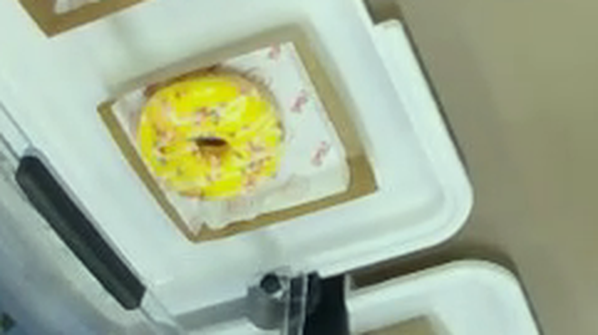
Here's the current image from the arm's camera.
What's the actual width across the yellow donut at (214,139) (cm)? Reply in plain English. A gripper closing on the yellow donut at (214,139) needs an opening of about 9cm.
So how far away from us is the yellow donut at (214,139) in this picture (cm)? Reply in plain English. The range from the camera to the yellow donut at (214,139) is 56cm.
